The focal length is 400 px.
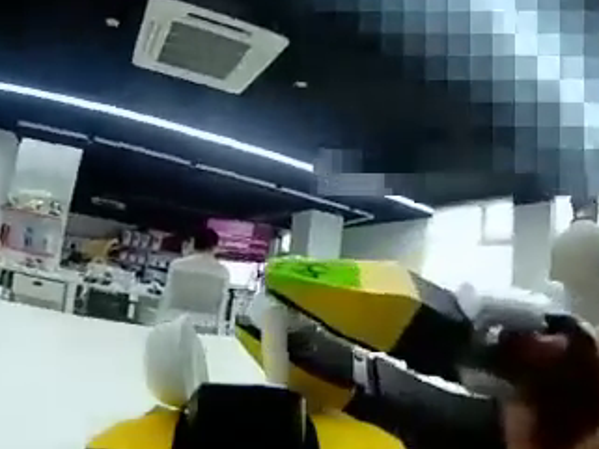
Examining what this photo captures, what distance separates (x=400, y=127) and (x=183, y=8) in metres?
2.306

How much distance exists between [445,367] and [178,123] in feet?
13.645

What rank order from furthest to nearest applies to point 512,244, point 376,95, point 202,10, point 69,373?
point 512,244, point 376,95, point 202,10, point 69,373

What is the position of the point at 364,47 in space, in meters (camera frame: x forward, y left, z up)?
(2.538, -0.489, 1.232)

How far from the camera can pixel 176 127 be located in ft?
12.907

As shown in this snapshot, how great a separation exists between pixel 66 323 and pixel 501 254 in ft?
16.292

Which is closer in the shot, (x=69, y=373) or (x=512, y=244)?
(x=69, y=373)

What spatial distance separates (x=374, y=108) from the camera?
3.328m

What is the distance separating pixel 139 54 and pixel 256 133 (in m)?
1.704

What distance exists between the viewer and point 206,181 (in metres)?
5.237

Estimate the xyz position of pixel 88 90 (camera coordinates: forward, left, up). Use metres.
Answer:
(3.245, 2.001, 1.323)

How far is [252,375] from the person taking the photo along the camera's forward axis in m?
0.664

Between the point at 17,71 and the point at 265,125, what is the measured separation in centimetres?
256.2

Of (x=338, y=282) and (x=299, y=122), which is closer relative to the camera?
(x=338, y=282)

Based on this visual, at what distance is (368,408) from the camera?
0.130 m

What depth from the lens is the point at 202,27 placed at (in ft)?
7.244

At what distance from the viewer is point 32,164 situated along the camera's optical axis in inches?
130.60

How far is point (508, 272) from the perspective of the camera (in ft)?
14.664

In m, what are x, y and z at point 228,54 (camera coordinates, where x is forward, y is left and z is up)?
(2.515, 0.464, 1.181)

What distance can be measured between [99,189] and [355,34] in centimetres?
427.5

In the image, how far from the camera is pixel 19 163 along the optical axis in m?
3.242

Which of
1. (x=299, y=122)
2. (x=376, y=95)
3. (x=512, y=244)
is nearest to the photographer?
(x=376, y=95)

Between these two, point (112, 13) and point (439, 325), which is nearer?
point (439, 325)
